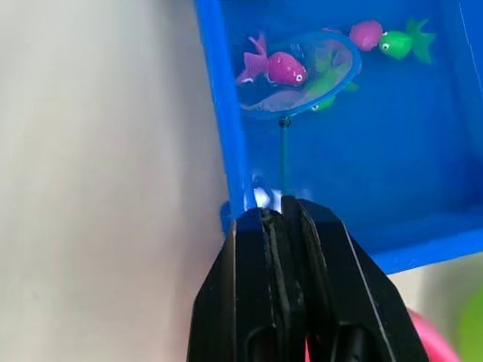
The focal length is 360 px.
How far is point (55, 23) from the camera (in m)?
0.230
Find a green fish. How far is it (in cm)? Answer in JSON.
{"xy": [396, 44], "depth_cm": 22.0}
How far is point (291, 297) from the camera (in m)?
0.063
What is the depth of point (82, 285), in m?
0.214
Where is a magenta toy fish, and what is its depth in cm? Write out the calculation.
Position in the image: (365, 33)
Edges: (358, 24), (377, 45)
Apparent size = √((377 - 358)² + (45 - 24)²) = 28 px
Real size ≈ 1.7 cm
Depth = focal length × real size / apparent size = 360 × 1.7 / 28 = 21.9 cm
